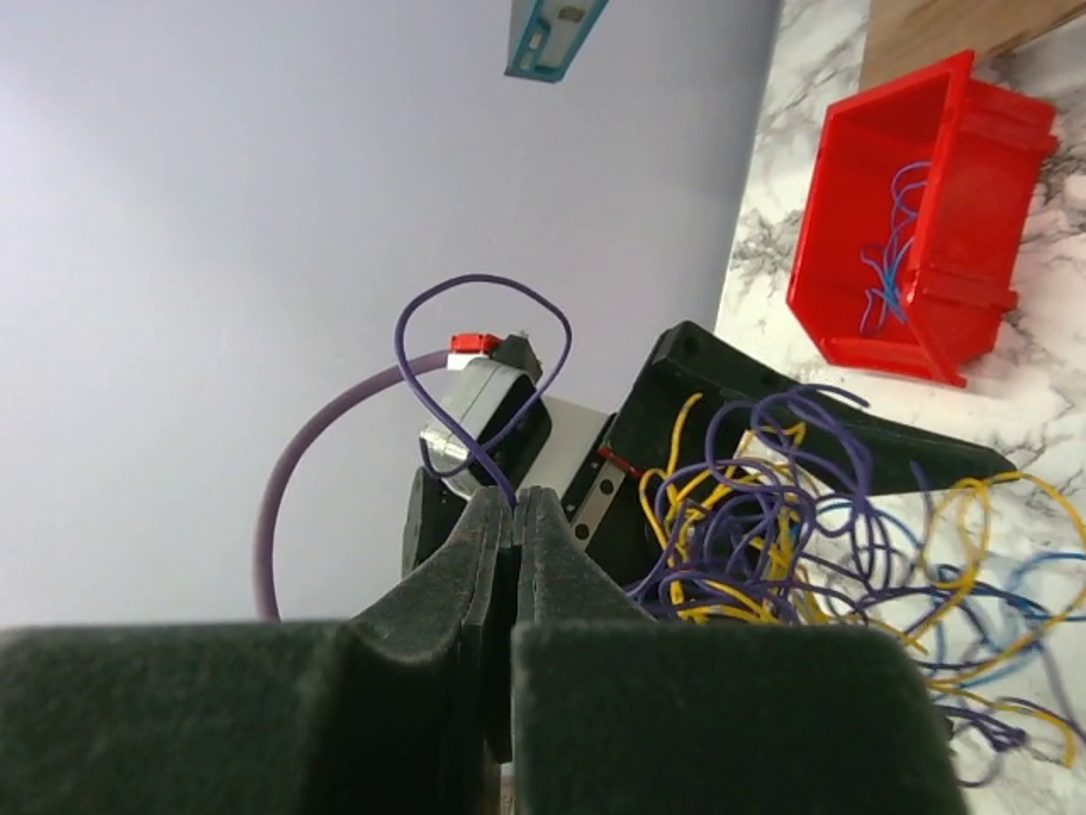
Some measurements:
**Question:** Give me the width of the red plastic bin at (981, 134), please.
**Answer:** roughly 5.2 inches

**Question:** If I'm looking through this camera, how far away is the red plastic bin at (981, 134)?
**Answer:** roughly 14.3 inches

